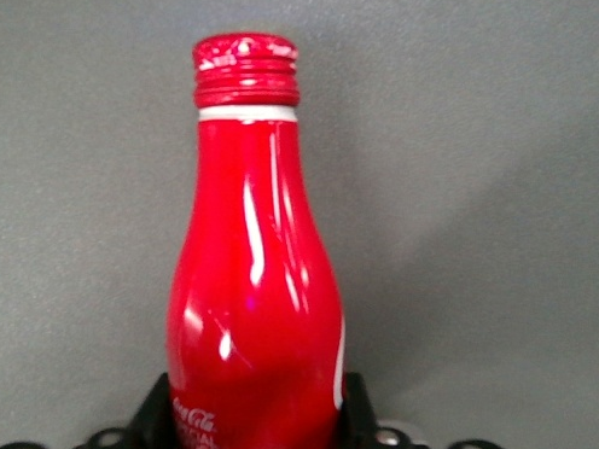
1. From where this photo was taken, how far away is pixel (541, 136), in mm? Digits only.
152
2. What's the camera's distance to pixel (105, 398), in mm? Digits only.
164
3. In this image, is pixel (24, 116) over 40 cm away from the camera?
No
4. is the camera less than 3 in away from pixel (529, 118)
No
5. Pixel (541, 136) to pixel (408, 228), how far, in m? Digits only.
0.051
